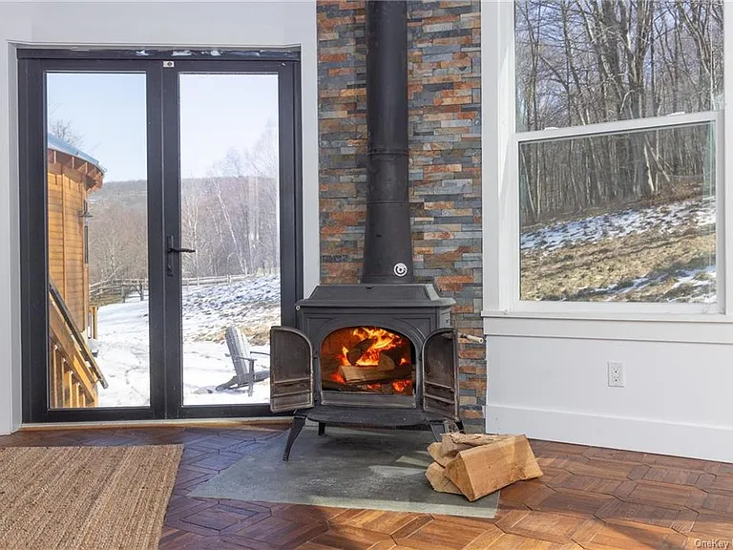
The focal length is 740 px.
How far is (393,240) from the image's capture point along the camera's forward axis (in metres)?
3.49

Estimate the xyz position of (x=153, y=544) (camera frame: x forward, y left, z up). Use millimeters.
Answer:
(2207, 637, -805)

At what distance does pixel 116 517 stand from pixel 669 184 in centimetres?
268

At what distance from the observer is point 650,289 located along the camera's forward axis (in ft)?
11.2

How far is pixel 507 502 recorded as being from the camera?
2600 mm

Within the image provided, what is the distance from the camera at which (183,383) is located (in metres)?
4.03

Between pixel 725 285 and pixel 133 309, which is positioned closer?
pixel 725 285

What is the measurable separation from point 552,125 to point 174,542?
2.58m

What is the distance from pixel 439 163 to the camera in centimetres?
373

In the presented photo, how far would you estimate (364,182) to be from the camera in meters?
3.85

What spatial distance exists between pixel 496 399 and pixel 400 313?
32.4 inches

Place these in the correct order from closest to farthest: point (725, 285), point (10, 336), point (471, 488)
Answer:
1. point (471, 488)
2. point (725, 285)
3. point (10, 336)

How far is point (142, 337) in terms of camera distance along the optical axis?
13.2 ft

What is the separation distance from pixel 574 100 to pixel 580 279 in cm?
87

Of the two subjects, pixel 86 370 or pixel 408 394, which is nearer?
pixel 408 394

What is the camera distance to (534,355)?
359cm

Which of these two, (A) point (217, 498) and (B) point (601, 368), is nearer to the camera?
(A) point (217, 498)

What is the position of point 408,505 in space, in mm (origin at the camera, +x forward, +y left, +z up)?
(2574, -148, -803)

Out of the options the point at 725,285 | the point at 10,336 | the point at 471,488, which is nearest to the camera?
the point at 471,488

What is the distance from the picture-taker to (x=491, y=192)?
3.66m

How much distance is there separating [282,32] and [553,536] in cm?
286

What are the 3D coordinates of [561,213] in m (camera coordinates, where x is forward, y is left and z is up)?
(3.64, -0.96, 0.30)

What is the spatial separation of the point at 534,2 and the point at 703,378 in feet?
6.48
